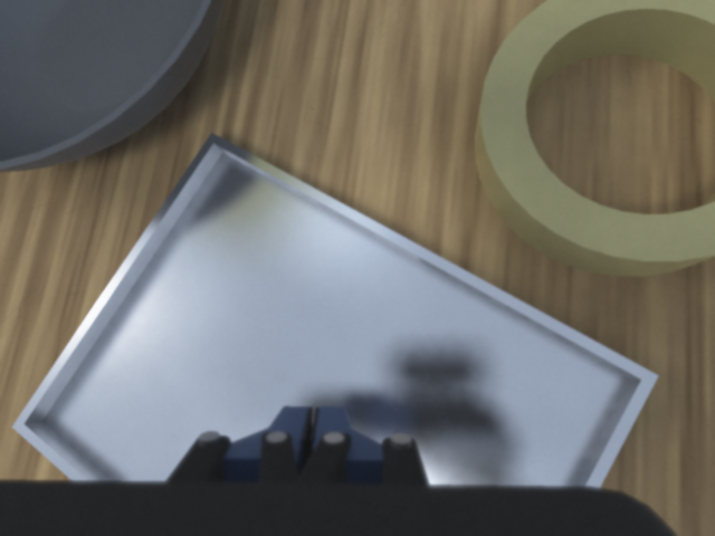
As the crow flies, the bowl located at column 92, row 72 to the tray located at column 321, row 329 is seven inches.
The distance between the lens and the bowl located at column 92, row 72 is nine inches.
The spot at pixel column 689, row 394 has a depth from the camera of six inches.
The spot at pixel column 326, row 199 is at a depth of seven inches.
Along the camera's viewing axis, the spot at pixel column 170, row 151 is eight inches out.
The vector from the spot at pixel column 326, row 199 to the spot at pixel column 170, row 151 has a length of three inches.
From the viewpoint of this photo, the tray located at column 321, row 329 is seven inches away.
